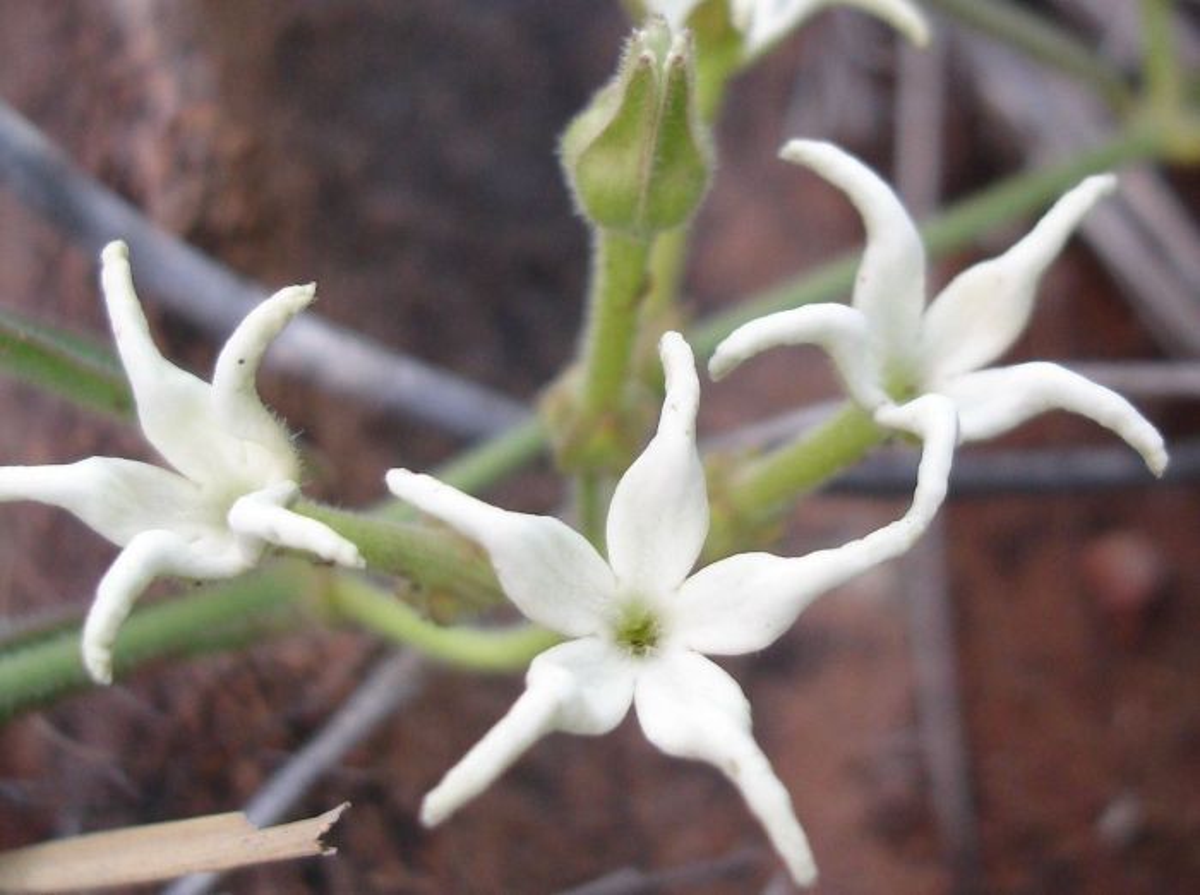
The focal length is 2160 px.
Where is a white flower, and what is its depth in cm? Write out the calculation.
Pixel: (650, 611)
Opposite edges: (424, 806), (943, 492)
Size in the image = √((943 − 424)² + (806 − 492)²) = 607 px
True size ≈ 2.3 cm
Depth = focal length × true size ÷ size in the image = 2160 × 2.3 ÷ 607 = 8.2 cm
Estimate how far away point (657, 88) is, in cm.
8.7
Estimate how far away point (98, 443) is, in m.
0.125
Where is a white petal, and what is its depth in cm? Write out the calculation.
Pixel: (791, 585)
Opposite edges: (691, 647), (955, 441)
Size in the image = √((955 − 691)² + (647 − 441)²) = 335 px
True size ≈ 1.3 cm
Depth = focal length × true size ÷ size in the image = 2160 × 1.3 ÷ 335 = 8.4 cm
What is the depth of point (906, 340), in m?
0.091
